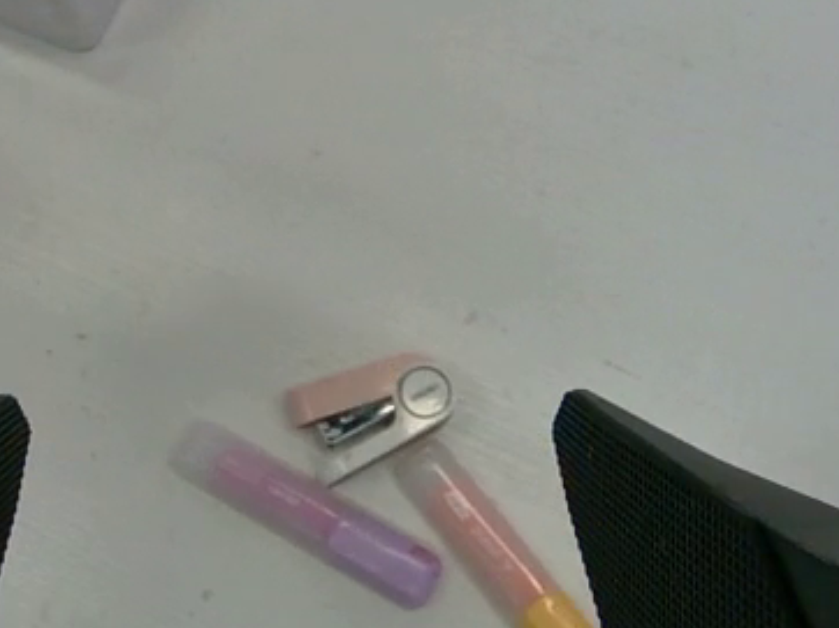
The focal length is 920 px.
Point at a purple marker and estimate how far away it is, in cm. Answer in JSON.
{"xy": [228, 466], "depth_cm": 37.7}
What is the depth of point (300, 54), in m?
0.432
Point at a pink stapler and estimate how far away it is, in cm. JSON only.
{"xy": [374, 409], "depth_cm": 36.5}
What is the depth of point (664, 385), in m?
0.382
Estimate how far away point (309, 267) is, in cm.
40.4
